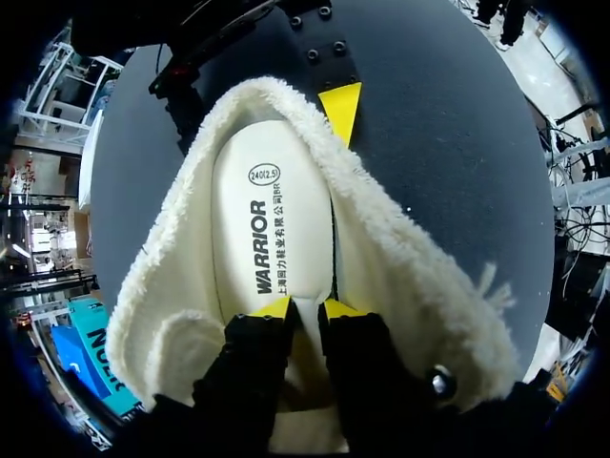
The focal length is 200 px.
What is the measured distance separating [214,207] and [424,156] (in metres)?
0.122

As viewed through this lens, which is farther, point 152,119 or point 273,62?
point 152,119

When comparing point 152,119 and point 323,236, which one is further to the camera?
point 152,119

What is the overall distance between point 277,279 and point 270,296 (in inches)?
0.43

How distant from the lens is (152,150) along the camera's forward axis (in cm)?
15.9

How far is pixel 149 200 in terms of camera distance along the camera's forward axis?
15.9 centimetres

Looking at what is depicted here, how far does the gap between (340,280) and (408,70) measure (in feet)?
0.487

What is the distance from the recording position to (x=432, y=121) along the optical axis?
9.7 centimetres

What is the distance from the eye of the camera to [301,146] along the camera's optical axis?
0.096m

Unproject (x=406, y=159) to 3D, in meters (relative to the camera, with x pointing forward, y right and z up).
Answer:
(0.103, 0.058, 0.038)

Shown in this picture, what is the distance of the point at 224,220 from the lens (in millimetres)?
99

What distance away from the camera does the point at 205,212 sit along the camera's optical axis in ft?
0.309

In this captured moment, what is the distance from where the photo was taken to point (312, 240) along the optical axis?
0.319 ft

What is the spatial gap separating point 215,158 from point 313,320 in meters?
0.101

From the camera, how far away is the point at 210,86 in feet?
0.453

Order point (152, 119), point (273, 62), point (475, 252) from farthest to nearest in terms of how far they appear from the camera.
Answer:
1. point (152, 119)
2. point (273, 62)
3. point (475, 252)

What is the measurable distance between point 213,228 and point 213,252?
1.3 centimetres

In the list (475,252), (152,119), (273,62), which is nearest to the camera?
(475,252)

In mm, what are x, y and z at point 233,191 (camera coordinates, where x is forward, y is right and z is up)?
(99, -38, 17)

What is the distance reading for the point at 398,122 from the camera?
10.3 cm

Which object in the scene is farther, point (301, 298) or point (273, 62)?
point (273, 62)

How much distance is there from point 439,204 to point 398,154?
0.038m

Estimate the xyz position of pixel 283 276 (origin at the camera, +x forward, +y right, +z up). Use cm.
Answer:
(9.9, -1.2, -2.6)
